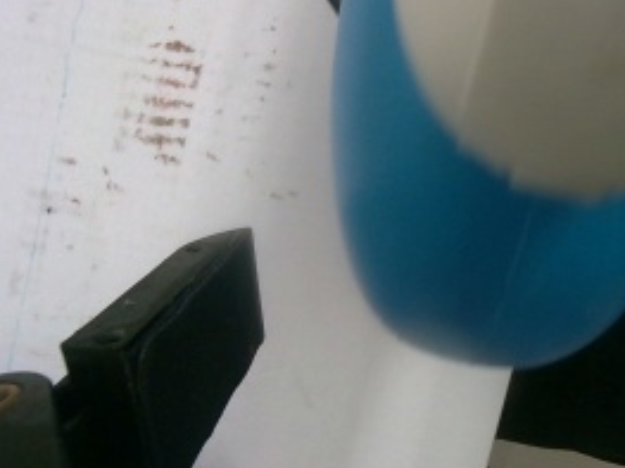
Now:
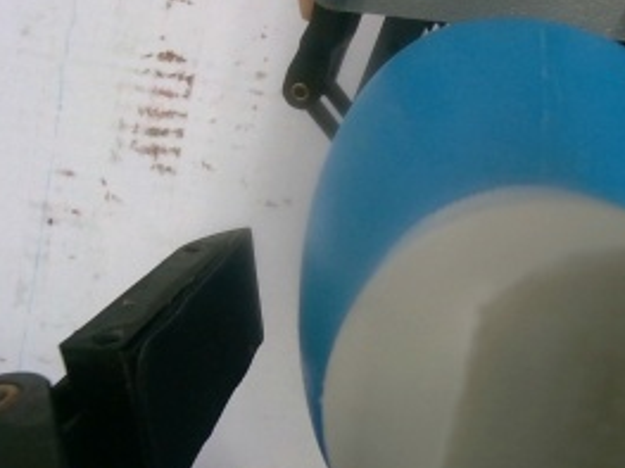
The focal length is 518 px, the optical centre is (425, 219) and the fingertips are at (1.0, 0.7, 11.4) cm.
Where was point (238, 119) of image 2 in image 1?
[245, 110]
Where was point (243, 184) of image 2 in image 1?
[248, 175]
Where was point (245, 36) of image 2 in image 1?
[255, 28]
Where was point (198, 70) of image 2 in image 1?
[206, 60]
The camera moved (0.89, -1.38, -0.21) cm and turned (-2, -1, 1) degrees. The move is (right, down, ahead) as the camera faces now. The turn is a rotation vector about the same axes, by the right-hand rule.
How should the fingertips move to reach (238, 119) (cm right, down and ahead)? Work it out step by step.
Match in image 1: (245, 110)
Lens distortion: small
With the camera's turn undone = (245, 110) rotated by (2, 1, -1) degrees = (252, 95)
Parallax in y = 95 − 119 = -24 px
Pixels from centre = 95 − 219 = -124 px
Depth = (focal length × move down − pixels from centre × move ahead) ÷ parallax = (518 × (-1.38) − (-124) × (-0.21)) ÷ (-24) = (-714.84 − 26.04) ÷ (-24) = -740.88 ÷ (-24) = 30.9 cm
Right of the camera = (x − centre x) × depth ÷ focal length = (238 − 425) × 30.9 ÷ 518 = -11.2 cm
Down from the camera = (y − centre y) × depth ÷ focal length = (119 − 219) × 30.9 ÷ 518 = -6.0 cm
From the fingertips = (right, down, depth) − fingertips = (-11.2, -6.0, 30.9) − (1.0, 0.7, 11.4) = (-12.2, -6.7, 19.5) cm
Between the fingers? no
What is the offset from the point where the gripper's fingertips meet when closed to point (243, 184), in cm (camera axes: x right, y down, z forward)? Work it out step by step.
Match in image 1: (248, 175)
Lens distortion: small
With the camera's turn undone = (248, 175) rotated by (2, 1, -1) degrees = (257, 160)
Parallax in y = 160 − 184 = -24 px
Pixels from centre = 160 − 219 = -59 px
Depth = (focal length × move down − pixels from centre × move ahead) ÷ parallax = (518 × (-1.38) − (-59) × (-0.21)) ÷ (-24) = (-714.84 − 12.39) ÷ (-24) = -727.23 ÷ (-24) = 30.3 cm
Right of the camera = (x − centre x) × depth ÷ focal length = (243 − 425) × 30.3 ÷ 518 = -10.6 cm
Down from the camera = (y − centre y) × depth ÷ focal length = (184 − 219) × 30.3 ÷ 518 = -2.0 cm
From the fingertips = (right, down, depth) − fingertips = (-10.6, -2.0, 30.3) − (1.0, 0.7, 11.4) = (-11.6, -2.7, 18.9) cm
Between the fingers? no
